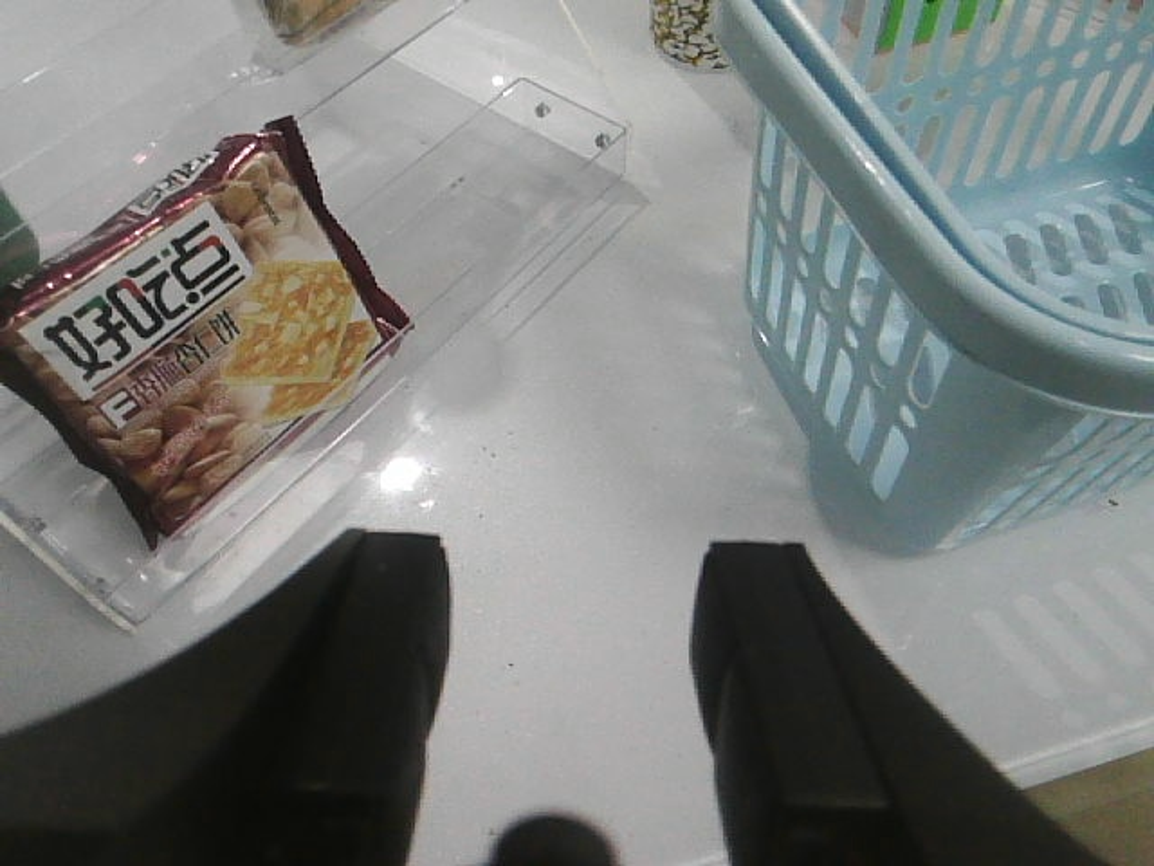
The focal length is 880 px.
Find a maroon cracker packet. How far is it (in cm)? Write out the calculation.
Location: (219, 316)
Endpoints: (59, 431), (345, 232)
Apparent span = √((345 - 59)² + (431 - 232)²) = 348 px
True span ≈ 13.6 cm
Depth = focal length × true span / apparent span = 880 × 13.6 / 348 = 34.4 cm
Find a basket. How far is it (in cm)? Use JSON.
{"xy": [951, 293], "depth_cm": 22.7}
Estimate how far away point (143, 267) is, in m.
0.321
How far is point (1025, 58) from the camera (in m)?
0.425
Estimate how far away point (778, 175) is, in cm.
34.7
